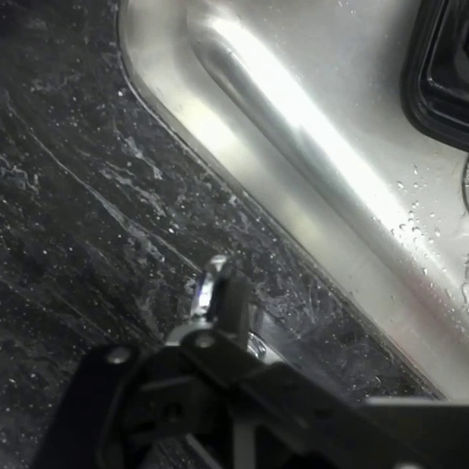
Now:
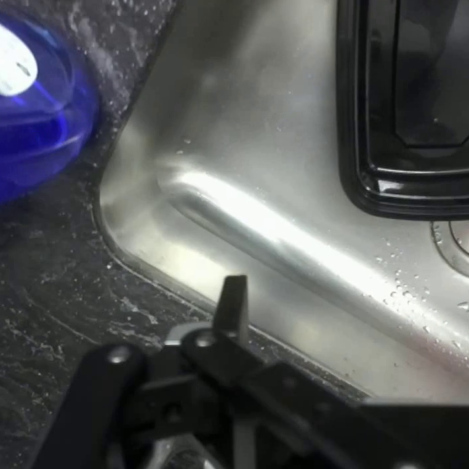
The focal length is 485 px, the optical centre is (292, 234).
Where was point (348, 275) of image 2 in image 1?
[363, 193]
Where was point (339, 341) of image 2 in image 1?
[345, 257]
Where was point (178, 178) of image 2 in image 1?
[210, 22]
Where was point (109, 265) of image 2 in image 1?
[120, 92]
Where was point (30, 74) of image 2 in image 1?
out of view
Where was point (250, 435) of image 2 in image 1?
on the gripper
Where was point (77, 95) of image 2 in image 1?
out of view
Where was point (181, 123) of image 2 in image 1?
out of view
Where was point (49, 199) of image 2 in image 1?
out of view
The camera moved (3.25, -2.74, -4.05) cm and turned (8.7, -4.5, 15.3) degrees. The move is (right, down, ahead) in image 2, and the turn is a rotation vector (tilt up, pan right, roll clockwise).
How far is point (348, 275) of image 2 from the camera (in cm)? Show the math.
Match in image 1: (363, 193)
Lens distortion: small
Without the rotation = (363, 193) rotated by (-8.7, 4.5, -15.3) degrees = (398, 243)
Shift in x = 398 - 348 = 50 px
Pixels from centre = 398 - 292 = 106 px
Depth = (focal length * move right - pixels from centre * move ahead) / shift = (485 * 3.25 - 106 * (-4.05)) / 50 = (1576.25 - (-429.3)) / 50 = 2005.55 / 50 = 40.1 cm
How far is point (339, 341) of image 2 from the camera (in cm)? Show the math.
Match in image 1: (345, 257)
Lens distortion: small
Without the rotation = (345, 257) rotated by (-8.7, 4.5, -15.3) degrees = (399, 311)
Shift in x = 399 - 339 = 60 px
Pixels from centre = 399 - 292 = 107 px
Depth = (focal length * move right - pixels from centre * move ahead) / shift = (485 * 3.25 - 107 * (-4.05)) / 60 = (1576.25 - (-433.35)) / 60 = 2009.6 / 60 = 33.5 cm
